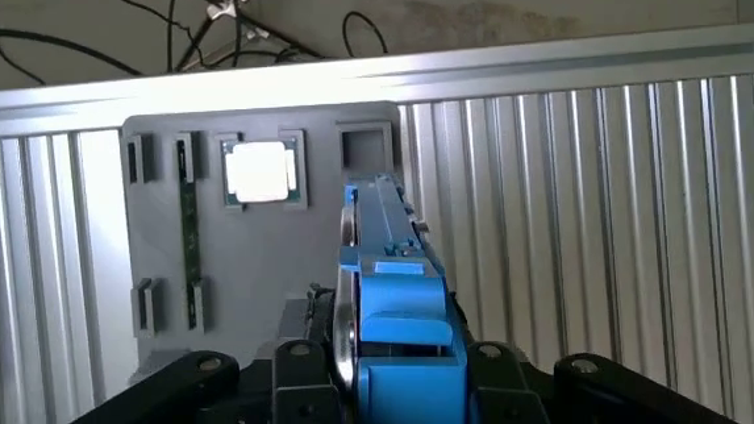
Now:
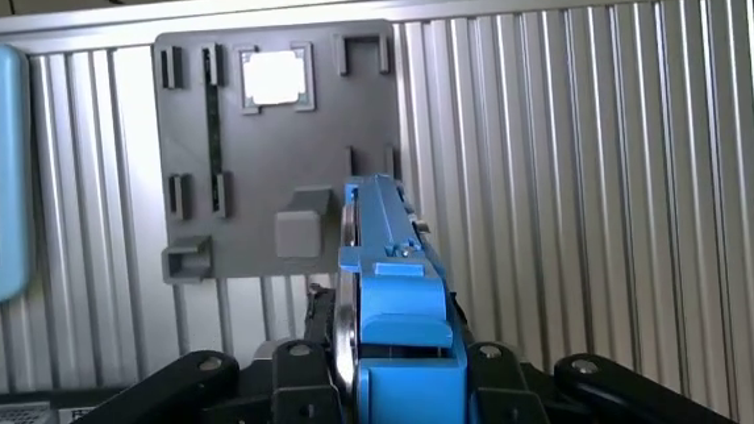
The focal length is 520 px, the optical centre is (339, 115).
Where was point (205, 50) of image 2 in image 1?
[180, 142]
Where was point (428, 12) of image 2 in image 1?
[439, 92]
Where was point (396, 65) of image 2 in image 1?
[402, 152]
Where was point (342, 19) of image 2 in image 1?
[340, 101]
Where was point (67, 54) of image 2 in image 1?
[22, 138]
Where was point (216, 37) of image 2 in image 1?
[193, 122]
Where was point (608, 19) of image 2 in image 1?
[647, 99]
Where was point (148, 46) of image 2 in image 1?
[115, 130]
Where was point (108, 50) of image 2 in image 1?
[70, 134]
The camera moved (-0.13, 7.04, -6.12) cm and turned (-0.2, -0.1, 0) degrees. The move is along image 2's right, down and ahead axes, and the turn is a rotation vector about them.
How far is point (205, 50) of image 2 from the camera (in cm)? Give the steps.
In image 1: (180, 142)
Lens distortion: small
Without the rotation = (180, 142) rotated by (0.2, 0.1, 0) degrees = (181, 140)
Disparity in y = 140 - 50 = 90 px
Pixels from centre = 140 - 115 = 25 px
Depth = (focal length × move down - pixels from centre × move ahead) / disparity = (520 × 7.04 - 25 × (-6.12)) / 90 = (3660.8 - (-153)) / 90 = 3813.8 / 90 = 42.4 cm
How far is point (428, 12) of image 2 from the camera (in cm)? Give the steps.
In image 1: (439, 92)
Lens distortion: small
Without the rotation = (439, 92) rotated by (0.2, 0.1, 0) degrees = (440, 90)
Disparity in y = 90 - 12 = 78 px
Pixels from centre = 90 - 115 = -25 px
Depth = (focal length × move down - pixels from centre × move ahead) / disparity = (520 × 7.04 - (-25) × (-6.12)) / 78 = (3660.8 - 153) / 78 = 3507.8 / 78 = 45.0 cm
